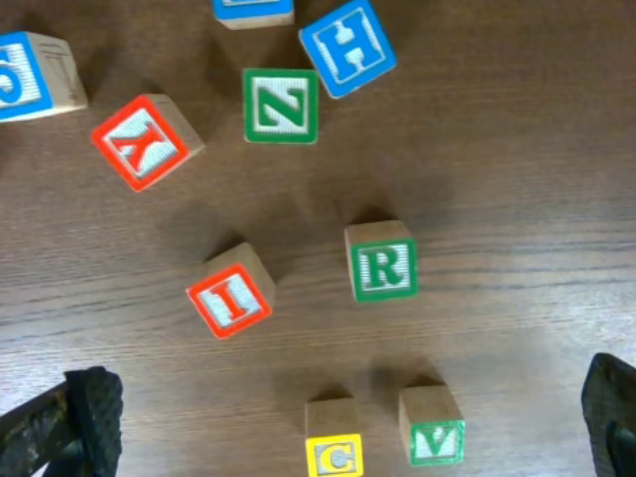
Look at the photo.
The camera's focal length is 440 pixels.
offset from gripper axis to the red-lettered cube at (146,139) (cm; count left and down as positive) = +8.0, -2.7
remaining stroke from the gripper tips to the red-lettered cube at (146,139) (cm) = 11.0
